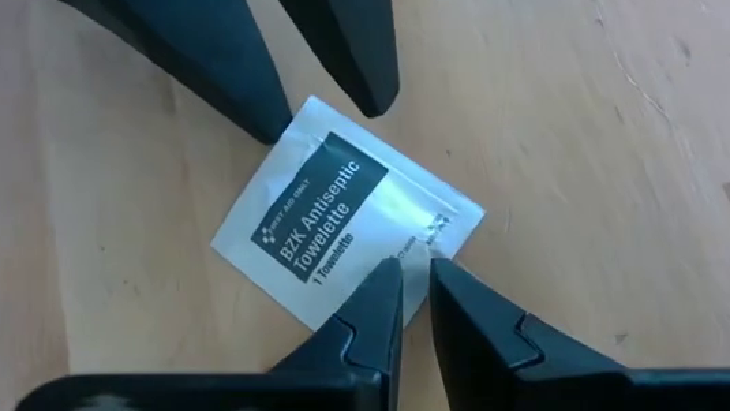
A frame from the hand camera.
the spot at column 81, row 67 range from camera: 145 mm
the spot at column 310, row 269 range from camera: 116 mm
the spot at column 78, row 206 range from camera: 136 mm
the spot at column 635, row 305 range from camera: 99 mm
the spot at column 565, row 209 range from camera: 106 mm
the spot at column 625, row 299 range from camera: 100 mm
